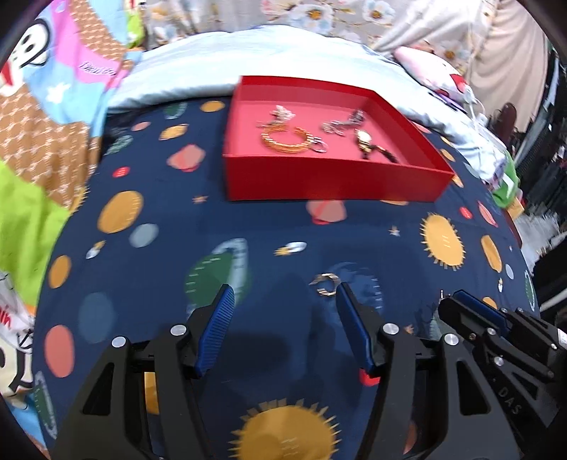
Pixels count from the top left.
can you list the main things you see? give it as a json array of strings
["red open box", "jewelry or watches", "small ring-like item", "dark blue patterned bed cover", "light blue fabric", "floral fabric", "black gripper"]
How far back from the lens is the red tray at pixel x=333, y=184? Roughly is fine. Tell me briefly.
Approximately 18 cm.
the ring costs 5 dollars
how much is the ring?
5 dollars
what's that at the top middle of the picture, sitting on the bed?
it's an open red box with some jewelry or watches in it.
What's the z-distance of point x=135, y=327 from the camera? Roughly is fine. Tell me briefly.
Somewhere near 12 cm.
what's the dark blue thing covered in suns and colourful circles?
a patterned bed cover
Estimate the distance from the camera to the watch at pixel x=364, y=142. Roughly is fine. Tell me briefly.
Close to 26 cm.
